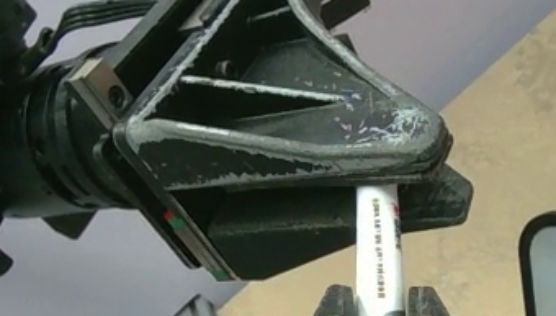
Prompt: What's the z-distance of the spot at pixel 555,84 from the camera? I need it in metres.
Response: Its depth is about 0.636 m.

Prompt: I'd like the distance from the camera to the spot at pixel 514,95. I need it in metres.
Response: Close to 0.663 m.

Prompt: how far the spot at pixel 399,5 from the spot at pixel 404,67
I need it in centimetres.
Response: The distance is about 6.3 cm.

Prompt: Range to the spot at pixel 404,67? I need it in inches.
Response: Roughly 28.9 in from the viewpoint.

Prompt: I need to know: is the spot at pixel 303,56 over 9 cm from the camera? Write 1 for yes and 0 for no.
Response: 1

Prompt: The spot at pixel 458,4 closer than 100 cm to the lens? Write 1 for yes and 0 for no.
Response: 1

